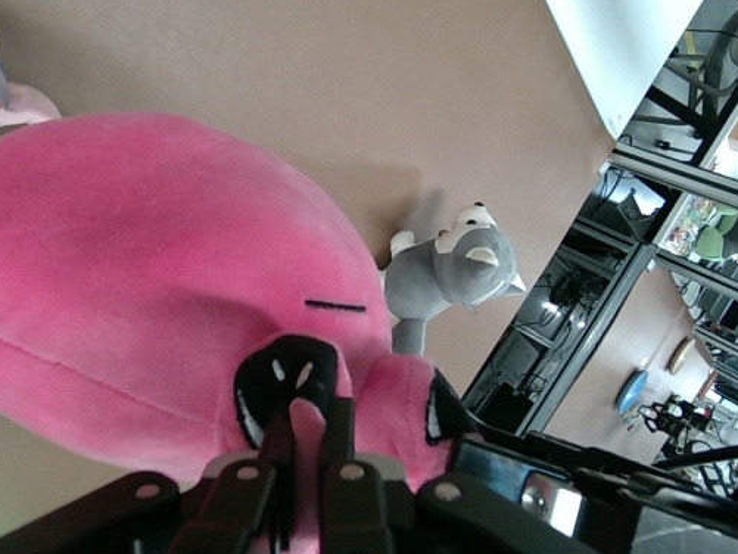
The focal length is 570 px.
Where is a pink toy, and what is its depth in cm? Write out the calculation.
Position in the image: (124, 273)
Edge pixels: (118, 463), (278, 160)
Apparent span = √((278 - 118)² + (463 - 160)²) = 343 px
True span ≈ 11.9 cm
Depth = focal length · true span / apparent span = 570 · 11.9 / 343 = 19.8 cm
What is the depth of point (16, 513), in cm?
55.4
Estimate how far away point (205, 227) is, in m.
0.19
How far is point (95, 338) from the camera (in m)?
0.17
